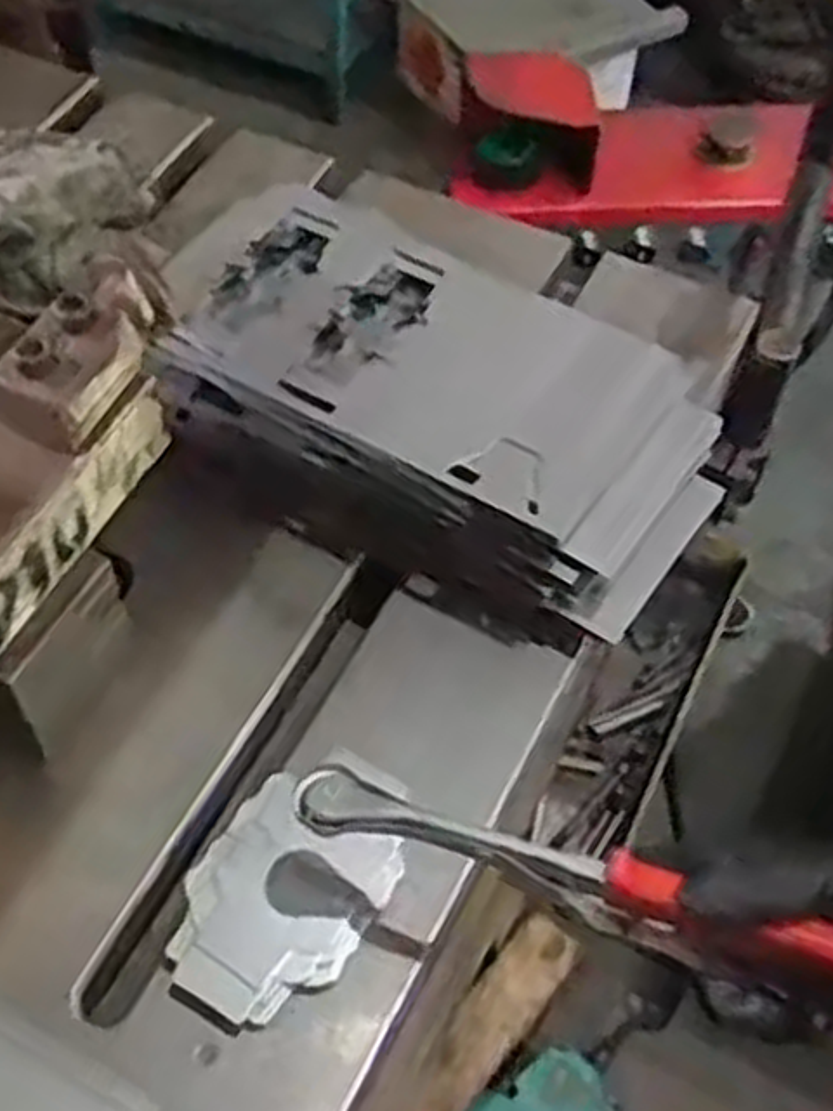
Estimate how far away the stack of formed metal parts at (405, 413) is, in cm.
68.5
